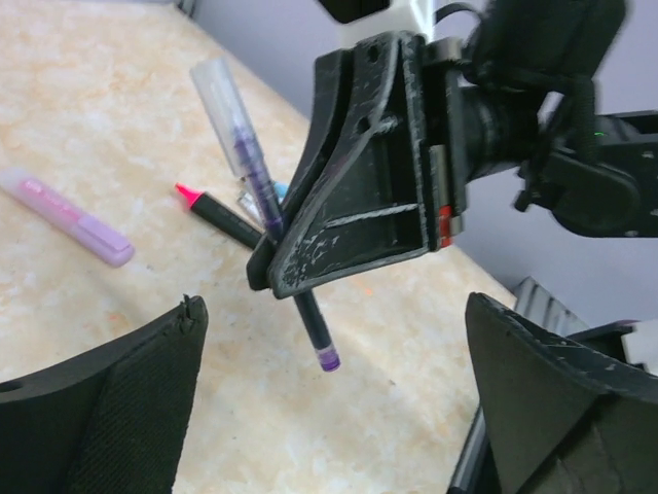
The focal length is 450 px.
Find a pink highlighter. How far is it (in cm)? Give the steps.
Pixel: (25, 187)
Endpoints: (3, 171), (129, 259)
Size in pixels = √((129 - 3)² + (259 - 171)²) = 154 px
Physical size ≈ 12.3 cm
Distance = focal length × physical size / size in pixels = 450 × 12.3 / 154 = 35.9 cm
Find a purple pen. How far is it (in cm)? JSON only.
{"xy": [212, 79], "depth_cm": 16.4}
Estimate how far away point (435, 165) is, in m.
0.204
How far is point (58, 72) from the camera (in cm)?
47.3
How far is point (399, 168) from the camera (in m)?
0.207
